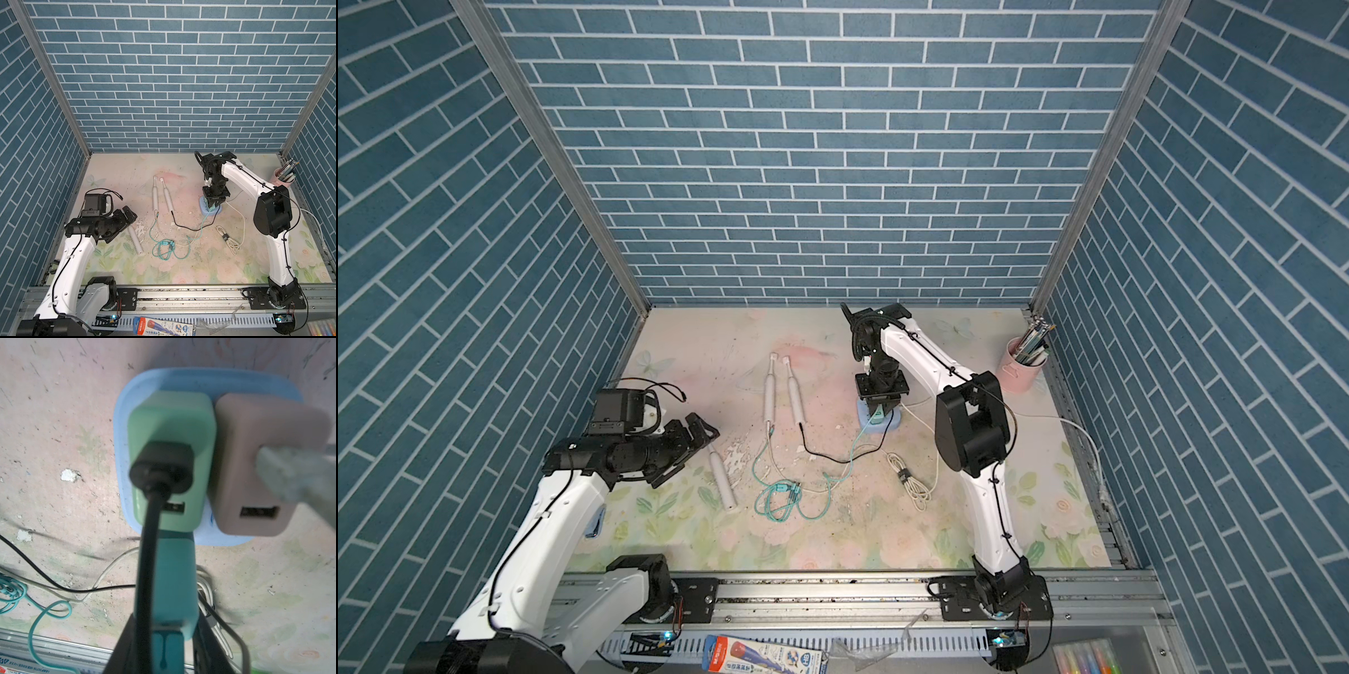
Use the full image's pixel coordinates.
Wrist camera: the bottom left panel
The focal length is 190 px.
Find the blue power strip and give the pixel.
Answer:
(121, 454)

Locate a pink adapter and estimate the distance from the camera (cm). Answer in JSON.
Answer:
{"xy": [267, 434], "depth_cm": 5.7}

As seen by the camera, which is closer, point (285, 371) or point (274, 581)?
point (285, 371)

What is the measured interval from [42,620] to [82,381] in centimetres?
31.7

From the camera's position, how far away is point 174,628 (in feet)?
0.218

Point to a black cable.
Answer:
(147,541)

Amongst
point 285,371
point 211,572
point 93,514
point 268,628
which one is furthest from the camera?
point 268,628

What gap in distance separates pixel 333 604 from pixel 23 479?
321 mm

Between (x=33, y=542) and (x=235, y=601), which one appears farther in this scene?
(x=235, y=601)

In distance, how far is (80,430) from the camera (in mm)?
130

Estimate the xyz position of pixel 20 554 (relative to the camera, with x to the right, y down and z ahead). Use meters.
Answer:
(-0.153, 0.047, 0.190)

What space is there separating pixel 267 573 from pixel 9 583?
0.291 meters

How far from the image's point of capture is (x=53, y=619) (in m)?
0.273

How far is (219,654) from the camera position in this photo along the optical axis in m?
0.060

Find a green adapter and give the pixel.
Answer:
(170, 419)

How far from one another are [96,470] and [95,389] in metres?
0.051

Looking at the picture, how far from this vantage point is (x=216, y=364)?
10.7 centimetres

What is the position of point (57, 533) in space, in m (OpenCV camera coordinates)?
(-0.108, 0.025, 0.181)

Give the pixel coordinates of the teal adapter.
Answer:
[177, 585]

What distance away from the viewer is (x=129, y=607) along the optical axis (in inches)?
9.35

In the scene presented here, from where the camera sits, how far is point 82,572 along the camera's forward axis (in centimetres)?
21.0

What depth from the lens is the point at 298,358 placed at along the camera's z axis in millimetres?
103
